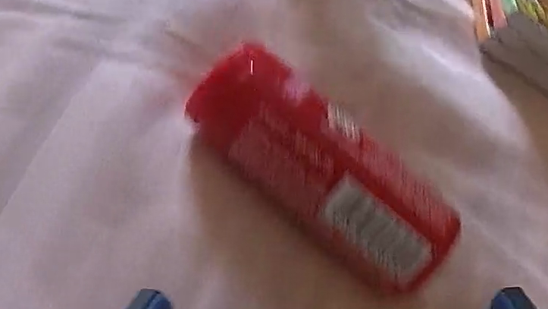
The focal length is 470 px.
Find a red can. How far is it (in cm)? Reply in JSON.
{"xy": [323, 171], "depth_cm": 13.2}
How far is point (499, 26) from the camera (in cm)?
22.0
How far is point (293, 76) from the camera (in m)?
0.141
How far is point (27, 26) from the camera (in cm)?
13.1
